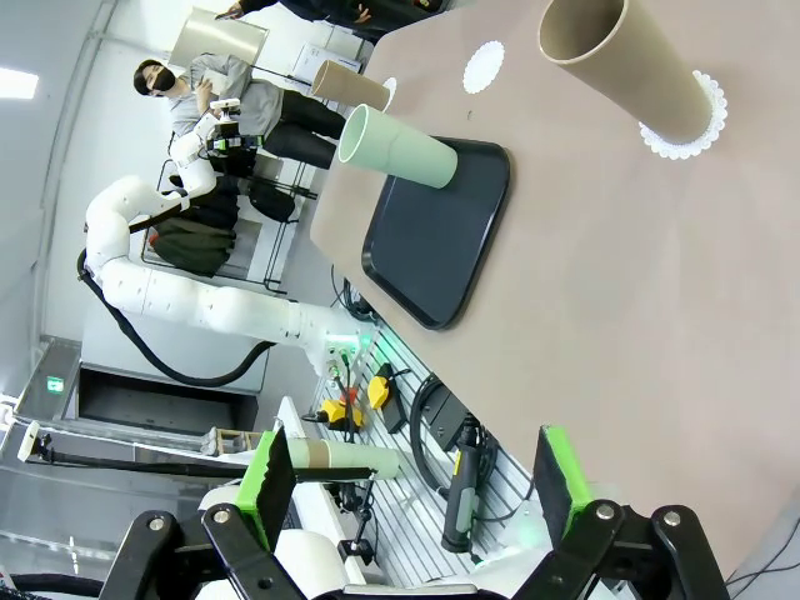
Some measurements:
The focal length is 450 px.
With the camera turned upside down around its lens axis, which side of the tan cup at <606, 43> would the mint cup at <376, 143> be on, left or right?
a. left
b. right
b
In a camera frame with z pointing forward, is the z-offset from the tan cup at <606, 43> to the mint cup at <376, 143> negative or positive?
a. negative
b. positive
b
If the photo were rotated 180 degrees, would the tan cup at <606, 43> be to the left or right of the mint cup at <376, 143>?
a. right
b. left
b
